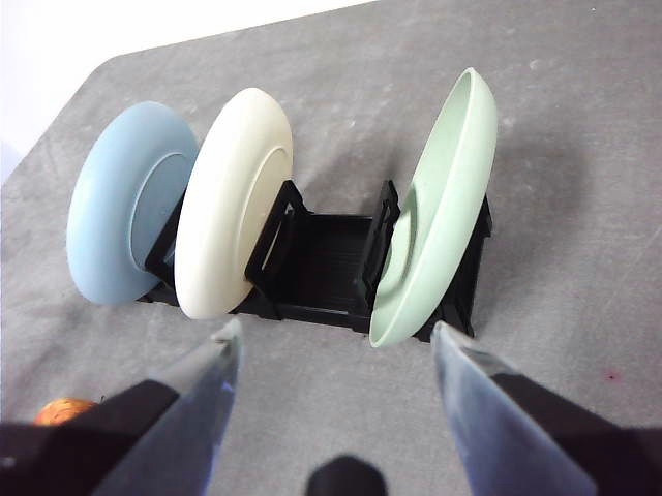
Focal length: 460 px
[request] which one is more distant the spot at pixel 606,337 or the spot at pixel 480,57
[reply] The spot at pixel 480,57 is farther.
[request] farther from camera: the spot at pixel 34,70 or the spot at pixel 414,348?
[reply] The spot at pixel 34,70 is further away.
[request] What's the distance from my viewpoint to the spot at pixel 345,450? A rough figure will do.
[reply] Estimated at 0.35 m.
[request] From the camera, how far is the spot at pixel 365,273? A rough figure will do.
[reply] About 0.37 m from the camera.
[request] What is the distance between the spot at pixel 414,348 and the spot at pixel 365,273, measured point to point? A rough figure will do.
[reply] 0.07 m
